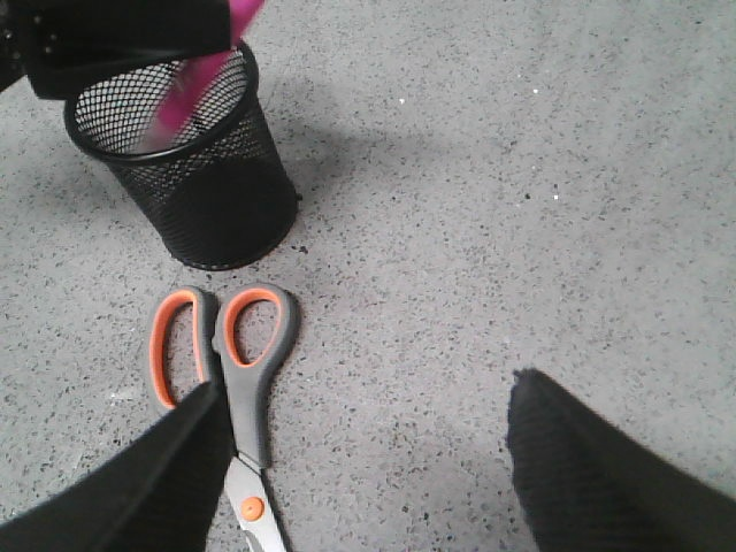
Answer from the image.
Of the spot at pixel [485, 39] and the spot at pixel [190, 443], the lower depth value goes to the spot at pixel [190, 443].
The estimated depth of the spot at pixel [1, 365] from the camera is 0.302 metres.
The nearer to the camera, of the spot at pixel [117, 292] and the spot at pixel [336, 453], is the spot at pixel [336, 453].
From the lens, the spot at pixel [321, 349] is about 0.284 metres away.
